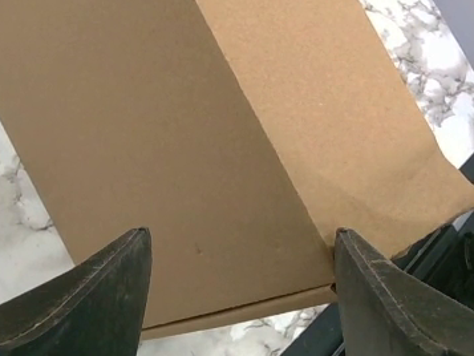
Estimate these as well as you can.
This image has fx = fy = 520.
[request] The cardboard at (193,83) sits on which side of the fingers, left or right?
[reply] Left.
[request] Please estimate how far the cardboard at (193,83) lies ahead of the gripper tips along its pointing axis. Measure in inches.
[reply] 1.8 inches.
